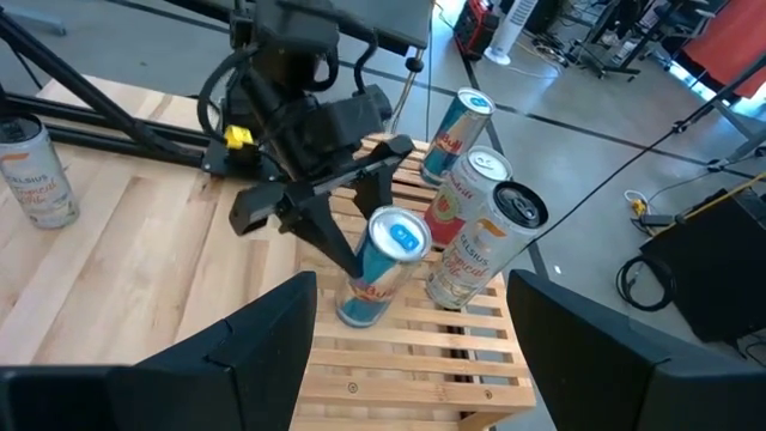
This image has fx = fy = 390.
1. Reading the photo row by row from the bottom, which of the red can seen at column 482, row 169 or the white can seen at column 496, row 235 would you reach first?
The white can.
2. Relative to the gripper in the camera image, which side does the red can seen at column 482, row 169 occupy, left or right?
Right.
